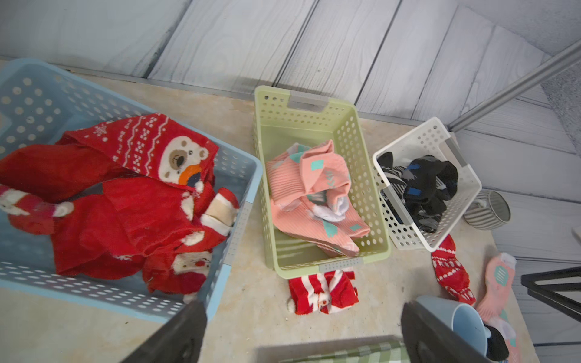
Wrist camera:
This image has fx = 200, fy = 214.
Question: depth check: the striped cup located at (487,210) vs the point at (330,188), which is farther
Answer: striped cup located at (487,210)

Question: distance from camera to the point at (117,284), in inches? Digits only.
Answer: 10.2

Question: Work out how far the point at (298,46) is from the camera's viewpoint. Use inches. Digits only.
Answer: 14.6

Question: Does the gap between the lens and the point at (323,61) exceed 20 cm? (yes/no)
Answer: yes

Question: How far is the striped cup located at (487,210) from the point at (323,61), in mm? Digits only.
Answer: 533

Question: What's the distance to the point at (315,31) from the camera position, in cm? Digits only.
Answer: 35.4

